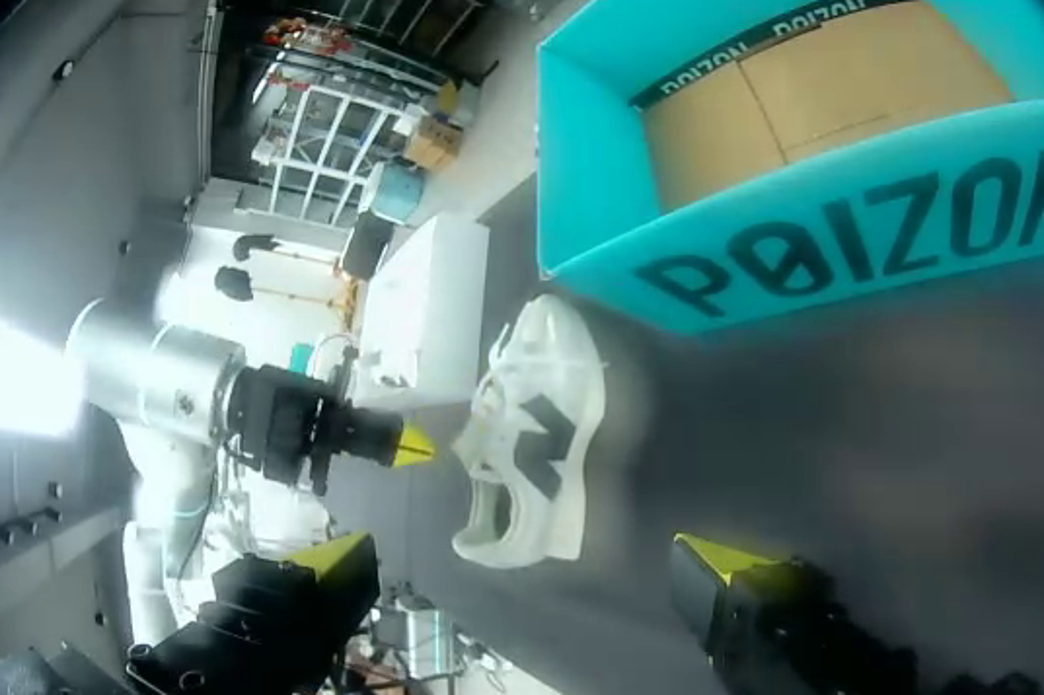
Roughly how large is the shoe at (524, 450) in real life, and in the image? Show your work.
Physical span ≈ 27.5 cm
Endpoints: (505, 567), (551, 297)
Span in the image = √((551 − 505)² + (567 − 297)²) = 274 px
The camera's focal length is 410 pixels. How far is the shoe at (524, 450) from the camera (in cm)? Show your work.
Depth = focal length × physical span ÷ span in the image = 410 × 27.5 ÷ 274 = 41.1 cm
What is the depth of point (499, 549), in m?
0.377
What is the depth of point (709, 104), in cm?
30.6
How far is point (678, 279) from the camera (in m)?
0.231
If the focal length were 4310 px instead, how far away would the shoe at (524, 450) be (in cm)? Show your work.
Depth = focal length × physical span ÷ span in the image = 4310 × 27.5 ÷ 274 = 432.6 cm
